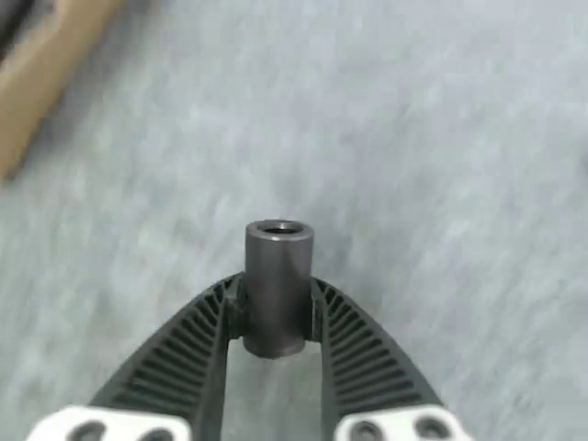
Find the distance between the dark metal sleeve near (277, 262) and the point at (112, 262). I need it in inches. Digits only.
3.4
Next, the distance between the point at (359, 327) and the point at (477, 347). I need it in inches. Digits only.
4.6
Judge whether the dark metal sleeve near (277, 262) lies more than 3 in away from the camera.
yep
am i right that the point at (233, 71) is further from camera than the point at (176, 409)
yep
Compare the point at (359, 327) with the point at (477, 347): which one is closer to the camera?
point at (359, 327)
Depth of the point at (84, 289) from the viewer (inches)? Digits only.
6.2
